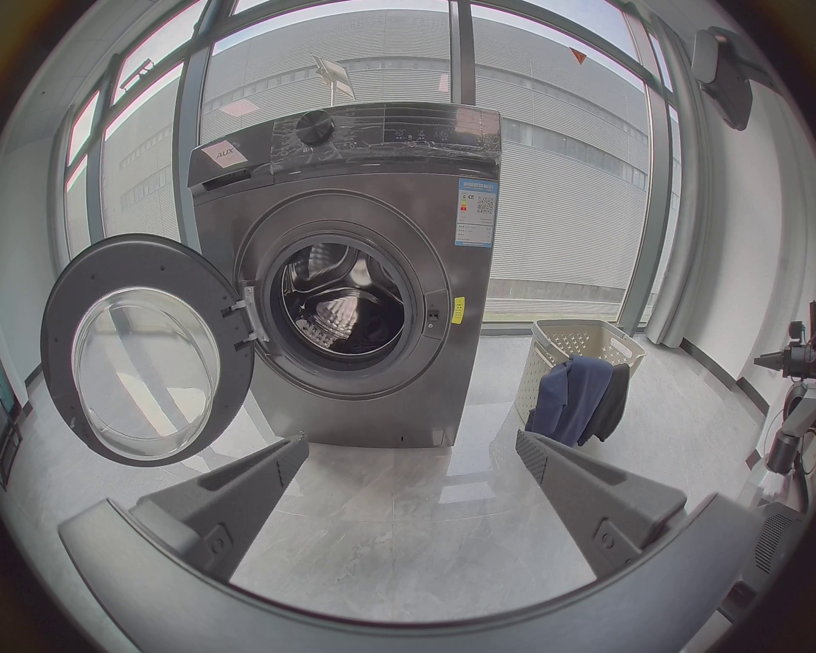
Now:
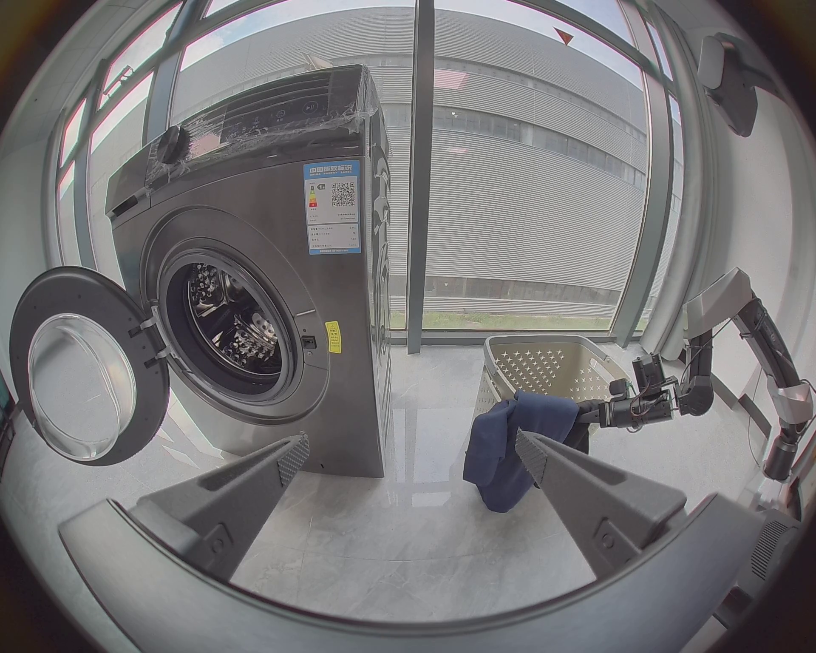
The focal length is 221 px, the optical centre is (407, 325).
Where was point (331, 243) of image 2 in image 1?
[472, 238]
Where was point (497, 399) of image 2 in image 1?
[551, 365]
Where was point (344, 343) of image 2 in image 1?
[464, 316]
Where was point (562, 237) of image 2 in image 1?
[576, 239]
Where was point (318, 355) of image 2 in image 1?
[438, 327]
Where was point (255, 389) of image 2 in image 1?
[350, 367]
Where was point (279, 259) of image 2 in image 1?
[426, 246]
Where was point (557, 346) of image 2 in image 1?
[584, 328]
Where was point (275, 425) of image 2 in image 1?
[367, 400]
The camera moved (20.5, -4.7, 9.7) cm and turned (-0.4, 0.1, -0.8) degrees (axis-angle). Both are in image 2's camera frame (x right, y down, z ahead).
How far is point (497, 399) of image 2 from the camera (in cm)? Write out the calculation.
Match in image 1: (551, 365)
Lens distortion: too large to triangulate
Estimated depth ~ 45.9 cm
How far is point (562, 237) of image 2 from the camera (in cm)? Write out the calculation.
Match in image 1: (576, 239)
Lens distortion: too large to triangulate
Estimated depth ~ 100.2 cm
